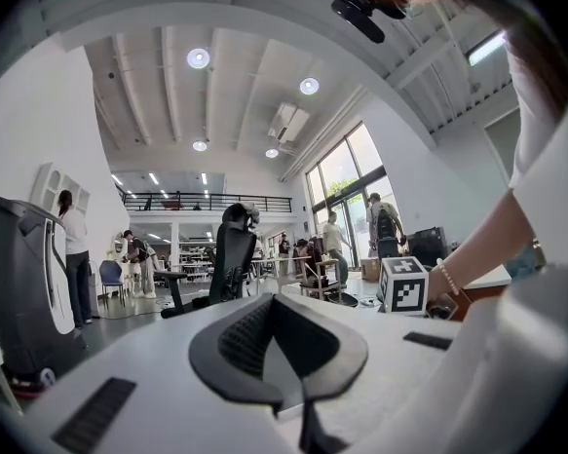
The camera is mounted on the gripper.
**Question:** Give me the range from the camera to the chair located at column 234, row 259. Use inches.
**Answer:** 36.3 inches from the camera.

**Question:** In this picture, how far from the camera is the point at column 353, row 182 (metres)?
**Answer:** 4.482 metres, roughly.

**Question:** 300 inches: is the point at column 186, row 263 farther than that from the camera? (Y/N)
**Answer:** N

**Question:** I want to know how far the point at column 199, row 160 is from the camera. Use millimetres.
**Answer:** About 5534 millimetres.

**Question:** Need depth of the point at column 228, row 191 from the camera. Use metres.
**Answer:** 6.066 metres.

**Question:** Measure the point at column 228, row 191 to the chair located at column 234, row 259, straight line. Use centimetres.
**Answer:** About 583.8 centimetres, straight-line.

